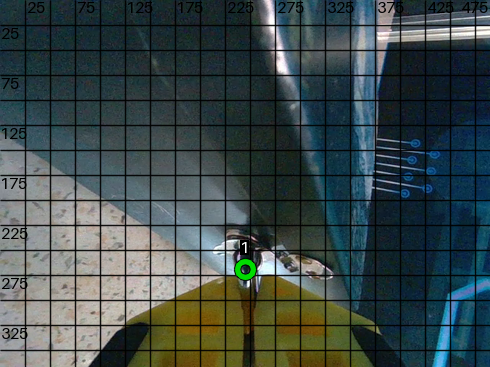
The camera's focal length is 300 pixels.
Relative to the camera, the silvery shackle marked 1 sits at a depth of 0.083 meters.
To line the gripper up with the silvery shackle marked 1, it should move 0.001 meters to the left and 0.014 meters up.
